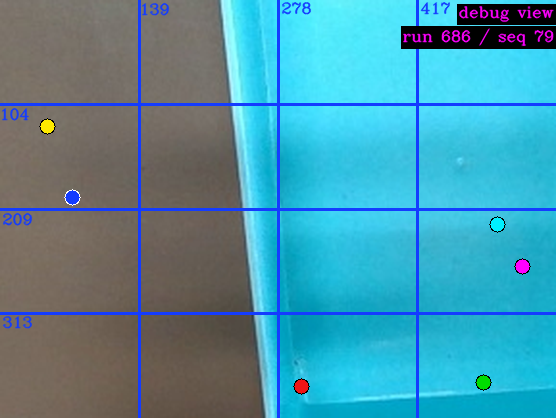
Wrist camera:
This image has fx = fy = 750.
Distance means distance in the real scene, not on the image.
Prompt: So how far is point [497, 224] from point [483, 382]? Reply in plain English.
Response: About 10.5 cm.

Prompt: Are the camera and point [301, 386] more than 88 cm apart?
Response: No

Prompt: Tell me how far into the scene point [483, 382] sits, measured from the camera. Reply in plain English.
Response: I'd estimate 47.1 cm.

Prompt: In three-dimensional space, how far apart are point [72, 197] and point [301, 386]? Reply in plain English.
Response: Best guess: 18.6 cm.

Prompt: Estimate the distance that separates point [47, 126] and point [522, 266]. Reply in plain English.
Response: Straight line: 29.7 cm.

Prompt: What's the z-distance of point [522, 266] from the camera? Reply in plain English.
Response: It's roughly 45.2 cm from the lens.

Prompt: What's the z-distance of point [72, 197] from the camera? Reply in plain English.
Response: It's 45.4 cm away.

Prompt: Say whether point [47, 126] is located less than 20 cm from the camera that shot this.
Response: No

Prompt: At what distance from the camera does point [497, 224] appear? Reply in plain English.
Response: The camera is 44.7 cm from point [497, 224].

